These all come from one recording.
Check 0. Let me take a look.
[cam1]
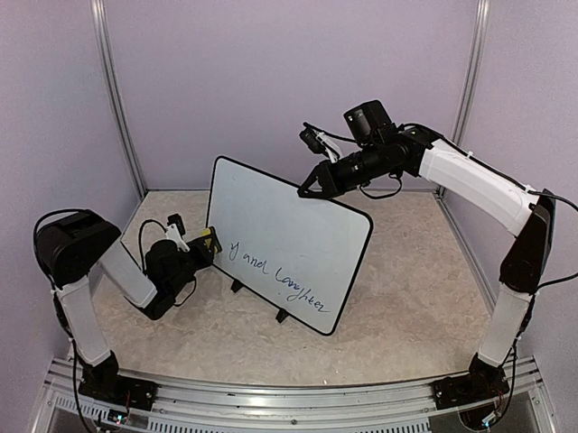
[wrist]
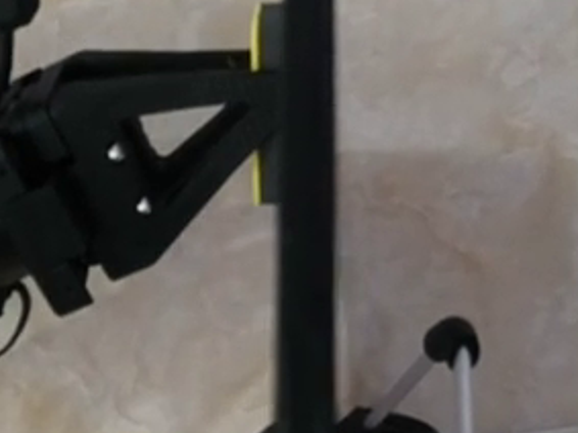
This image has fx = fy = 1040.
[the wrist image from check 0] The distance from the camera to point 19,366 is 49.0 cm.
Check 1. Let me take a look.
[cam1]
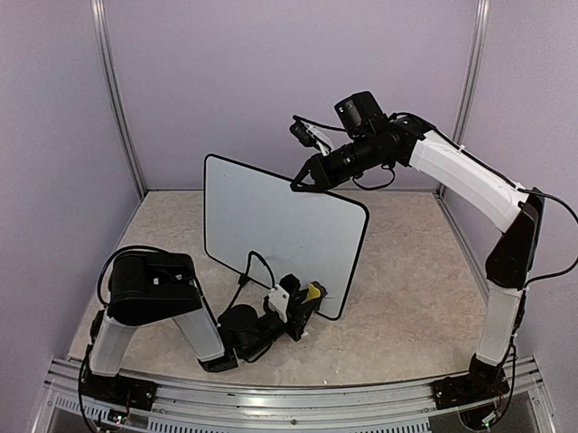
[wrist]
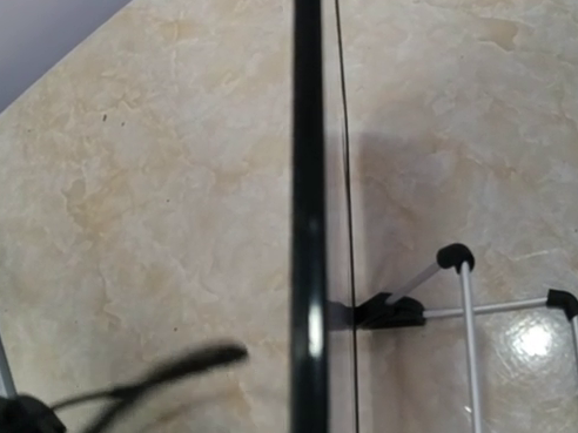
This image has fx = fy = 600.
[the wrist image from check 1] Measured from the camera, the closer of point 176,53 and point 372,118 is point 372,118.
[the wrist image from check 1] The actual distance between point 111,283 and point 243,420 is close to 17.2 cm.
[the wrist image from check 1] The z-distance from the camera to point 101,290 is 49.9 cm.
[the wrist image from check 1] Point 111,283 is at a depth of 49.8 cm.
